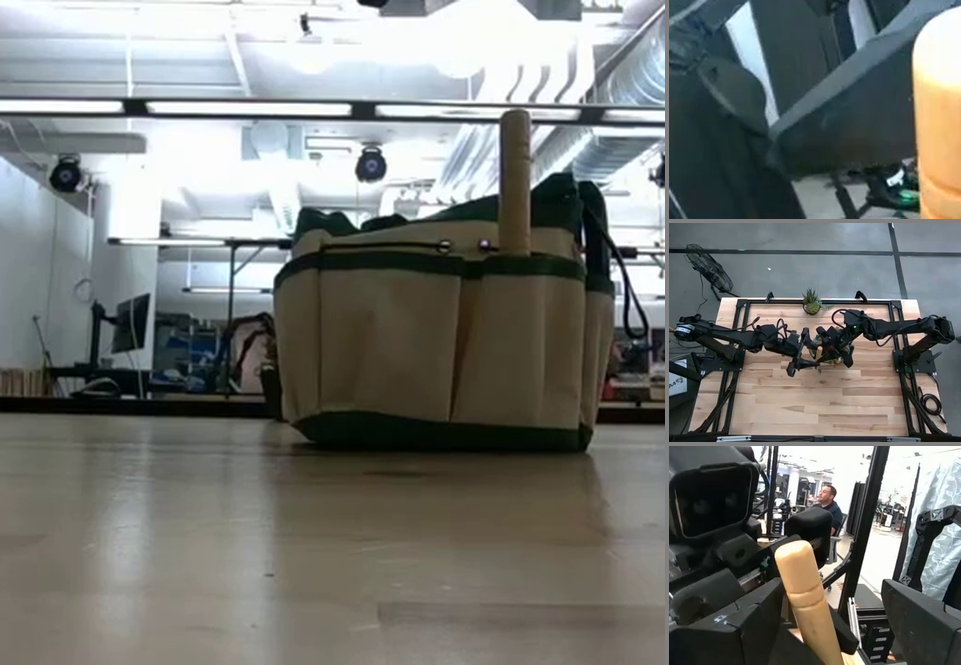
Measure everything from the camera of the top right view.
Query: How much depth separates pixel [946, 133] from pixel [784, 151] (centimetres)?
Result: 5.4 cm behind.
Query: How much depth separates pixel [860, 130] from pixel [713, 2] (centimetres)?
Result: 51.2 cm behind.
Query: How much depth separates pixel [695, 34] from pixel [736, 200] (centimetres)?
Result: 186.8 cm behind.
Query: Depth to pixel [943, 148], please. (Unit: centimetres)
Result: Pixel [943, 148] sits about 6.2 cm away.
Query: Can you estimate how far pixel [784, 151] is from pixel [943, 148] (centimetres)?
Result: Around 5.7 cm, point to point.
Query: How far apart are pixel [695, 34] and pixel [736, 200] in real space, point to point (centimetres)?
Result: Somewhere around 195.6 cm.
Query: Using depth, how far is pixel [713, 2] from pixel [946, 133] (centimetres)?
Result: That's roughly 59.5 cm.
